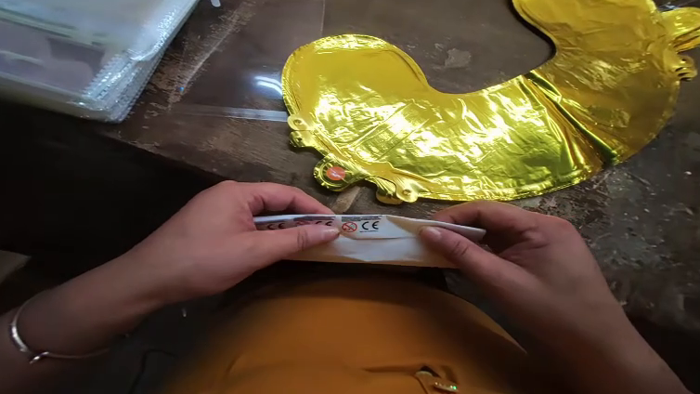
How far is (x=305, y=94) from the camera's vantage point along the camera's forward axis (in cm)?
24.8

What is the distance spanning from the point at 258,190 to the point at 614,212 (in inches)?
12.72

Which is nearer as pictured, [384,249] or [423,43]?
[384,249]

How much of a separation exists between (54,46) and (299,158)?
20.9 cm

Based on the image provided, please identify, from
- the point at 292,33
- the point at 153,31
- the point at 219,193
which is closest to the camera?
the point at 219,193

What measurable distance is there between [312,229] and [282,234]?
20 millimetres

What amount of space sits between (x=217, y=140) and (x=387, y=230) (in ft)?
0.554

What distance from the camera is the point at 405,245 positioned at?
209 mm

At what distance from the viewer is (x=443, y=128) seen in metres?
0.271

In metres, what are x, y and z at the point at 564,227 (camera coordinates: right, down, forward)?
(0.119, 0.022, 0.176)

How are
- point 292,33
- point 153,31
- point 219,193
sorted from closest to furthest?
point 219,193, point 153,31, point 292,33

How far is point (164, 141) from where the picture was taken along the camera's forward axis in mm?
228

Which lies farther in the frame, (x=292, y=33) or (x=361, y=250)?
(x=292, y=33)

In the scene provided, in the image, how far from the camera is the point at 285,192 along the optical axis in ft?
0.603

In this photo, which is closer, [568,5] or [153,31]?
[153,31]

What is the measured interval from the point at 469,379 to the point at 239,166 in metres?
0.253

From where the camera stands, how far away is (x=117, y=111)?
8.34 inches

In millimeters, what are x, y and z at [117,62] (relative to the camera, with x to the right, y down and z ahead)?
(-172, -131, 193)

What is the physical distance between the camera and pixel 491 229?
7.42 inches

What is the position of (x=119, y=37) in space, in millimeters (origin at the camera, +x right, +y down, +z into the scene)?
(-172, -157, 192)

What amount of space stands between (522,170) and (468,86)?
0.121 m

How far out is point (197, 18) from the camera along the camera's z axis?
0.247m

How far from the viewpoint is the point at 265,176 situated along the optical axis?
24.1 centimetres
